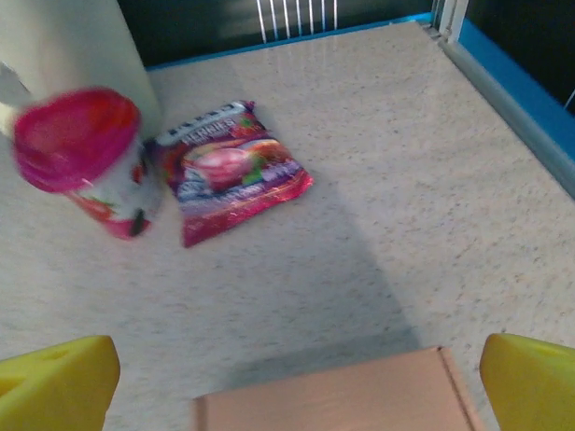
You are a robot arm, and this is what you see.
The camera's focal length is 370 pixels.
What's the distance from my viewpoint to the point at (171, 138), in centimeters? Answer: 36.1 cm
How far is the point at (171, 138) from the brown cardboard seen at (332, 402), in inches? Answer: 10.9 in
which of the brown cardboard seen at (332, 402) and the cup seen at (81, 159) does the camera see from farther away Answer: the cup
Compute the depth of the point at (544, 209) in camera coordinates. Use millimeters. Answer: 309 mm
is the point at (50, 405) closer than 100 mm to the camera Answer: yep
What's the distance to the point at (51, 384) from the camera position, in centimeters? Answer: 7.1 cm
